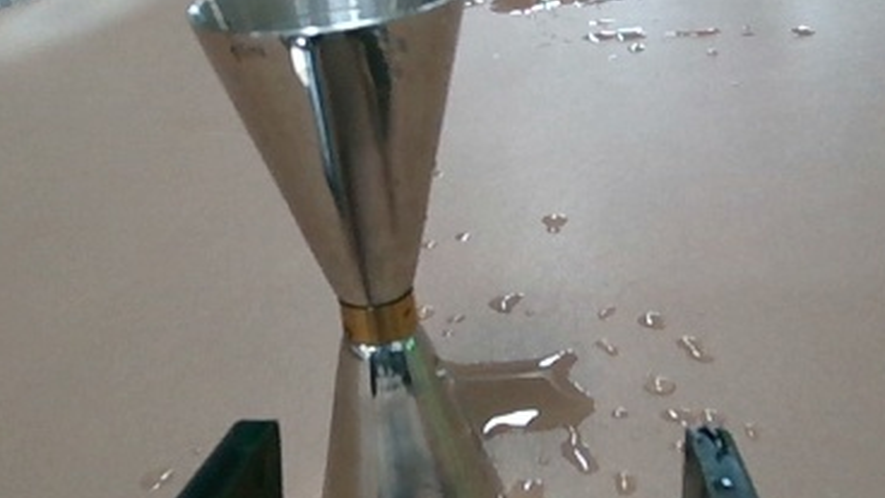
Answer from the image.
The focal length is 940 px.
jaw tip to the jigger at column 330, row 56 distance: 8.1 cm
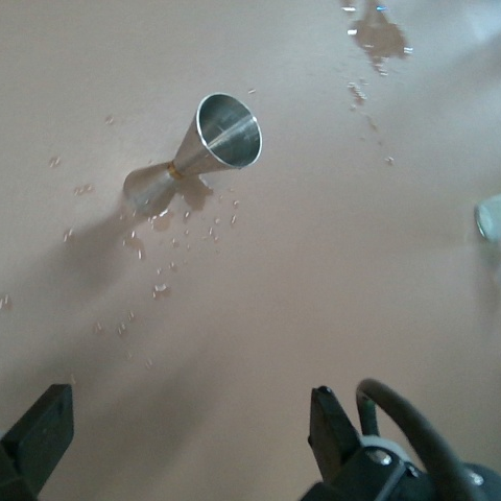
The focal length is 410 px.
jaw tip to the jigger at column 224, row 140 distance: 16.9 cm
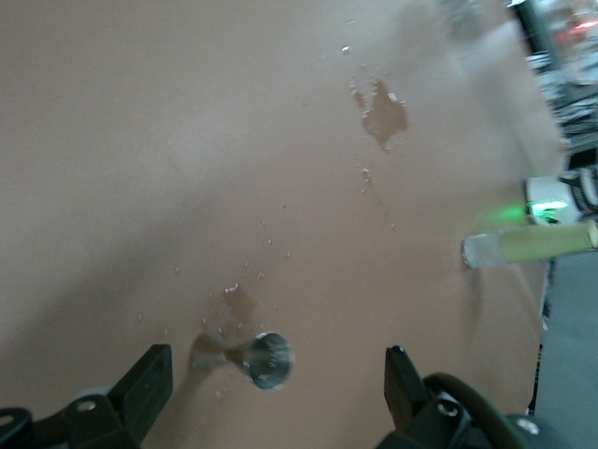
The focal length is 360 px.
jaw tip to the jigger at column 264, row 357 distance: 15.0 cm
